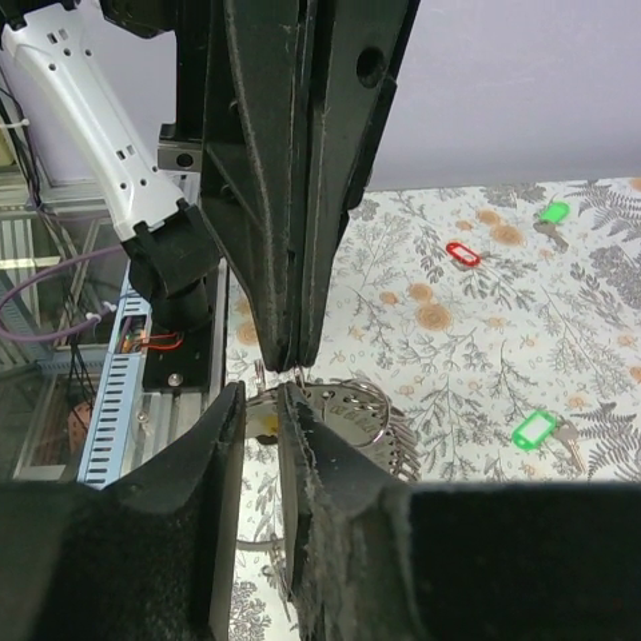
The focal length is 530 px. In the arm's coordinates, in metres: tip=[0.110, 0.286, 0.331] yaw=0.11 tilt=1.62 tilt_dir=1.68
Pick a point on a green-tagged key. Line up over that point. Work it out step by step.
Green-tagged key: pixel (541, 423)
Going straight down, the gripper lands at: (262, 391)
Offset right in the image ≈ 0.237 m
Offset up in the image ≈ 0.178 m (measured parallel to the ground, though from here the point appears below the landing spot)
Image right, in the arm's axes = (cos(yaw), sin(yaw)) = (cos(0.11), sin(0.11)) = (0.994, 0.110)
Image up, in the arm's axes = (-sin(yaw), cos(yaw)) = (-0.110, 0.994)
Move = offset right × image right + offset up × image up = 0.237 × (0.994, 0.110) + 0.178 × (-0.110, 0.994) = (0.216, 0.203) m
Goal = tip + move = (0.110, 0.286) + (0.216, 0.203) = (0.326, 0.489) m
Distance to move = √(0.216² + 0.203²) = 0.296 m
Lined up before moving (within 0.02 m)? 0.296 ≥ 0.02, so no
